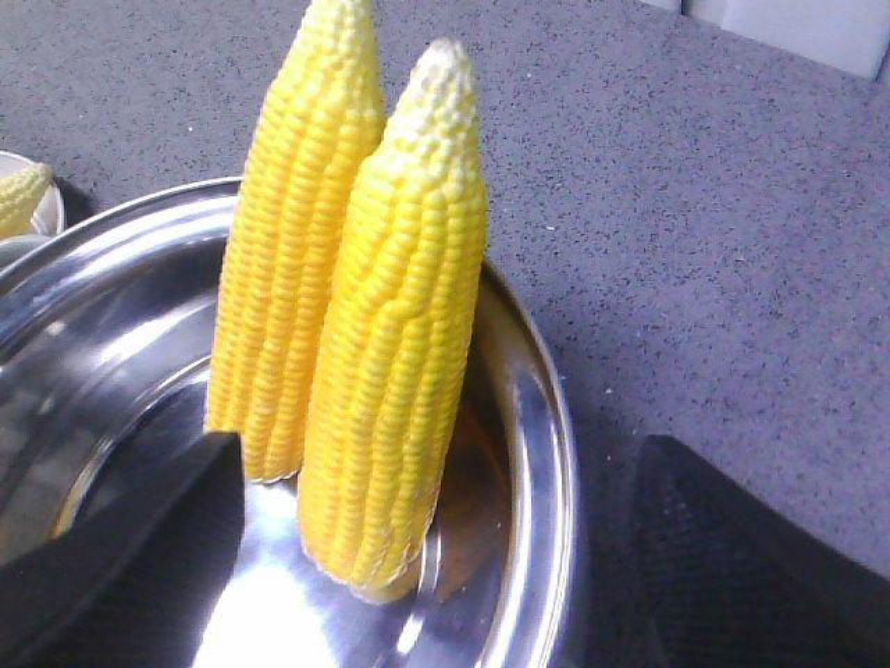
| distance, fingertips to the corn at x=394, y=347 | 3.1 in. |
